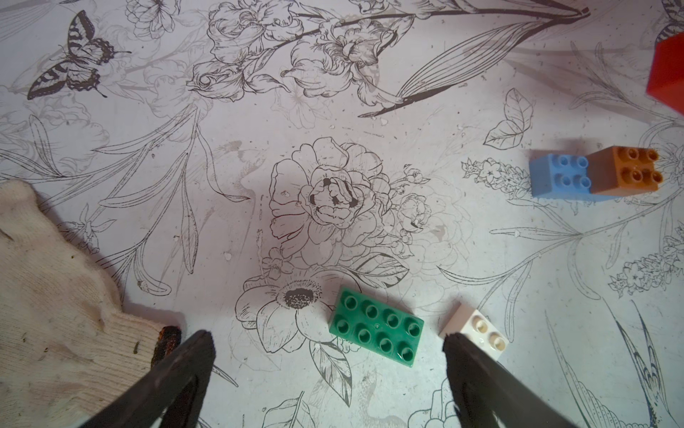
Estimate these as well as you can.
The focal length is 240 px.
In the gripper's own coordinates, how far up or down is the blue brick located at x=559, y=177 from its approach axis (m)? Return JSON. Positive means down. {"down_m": -0.021}
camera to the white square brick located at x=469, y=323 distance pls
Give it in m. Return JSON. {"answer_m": 0.177}
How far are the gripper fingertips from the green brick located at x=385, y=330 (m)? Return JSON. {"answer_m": 0.093}
